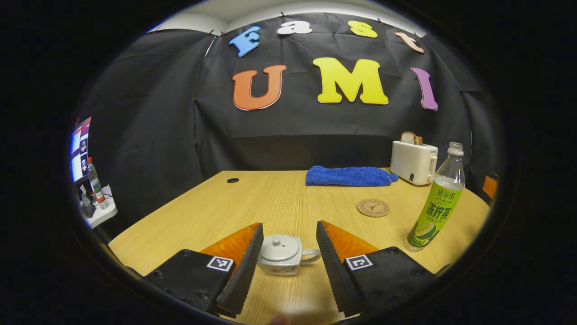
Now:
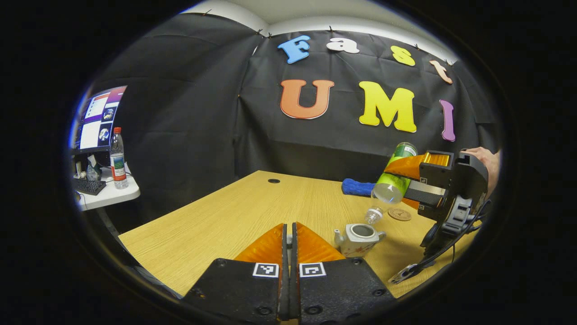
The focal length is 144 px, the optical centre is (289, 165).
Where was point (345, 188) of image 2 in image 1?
[308, 178]
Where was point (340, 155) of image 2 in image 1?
[302, 142]
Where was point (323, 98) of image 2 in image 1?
[276, 83]
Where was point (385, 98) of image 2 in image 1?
[344, 71]
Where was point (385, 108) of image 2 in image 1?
[346, 82]
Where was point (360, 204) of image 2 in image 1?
[322, 196]
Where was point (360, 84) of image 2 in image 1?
[314, 61]
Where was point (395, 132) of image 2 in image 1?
[363, 106]
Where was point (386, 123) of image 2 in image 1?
[351, 98]
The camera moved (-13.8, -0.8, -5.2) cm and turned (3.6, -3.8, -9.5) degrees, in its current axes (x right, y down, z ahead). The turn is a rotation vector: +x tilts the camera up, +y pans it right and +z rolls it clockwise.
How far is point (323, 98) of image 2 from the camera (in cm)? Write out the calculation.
In image 1: (276, 83)
Lens distortion: too large to triangulate
Depth by eye ≈ 69.5 cm
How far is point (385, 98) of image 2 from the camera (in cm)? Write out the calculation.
In image 1: (344, 71)
Lens distortion: too large to triangulate
Depth by eye ≈ 56.3 cm
